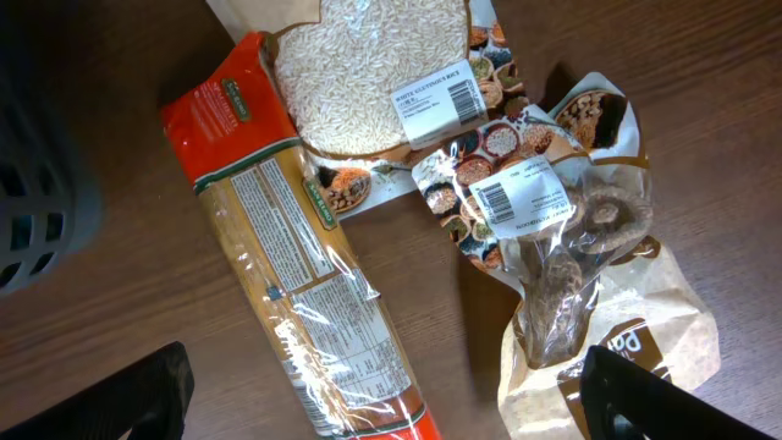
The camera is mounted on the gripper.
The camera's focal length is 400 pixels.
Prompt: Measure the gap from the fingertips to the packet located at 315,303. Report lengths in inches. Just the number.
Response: 5.8

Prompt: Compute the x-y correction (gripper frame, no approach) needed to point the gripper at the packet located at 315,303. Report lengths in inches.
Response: 1.7 to the left, then 2.9 down

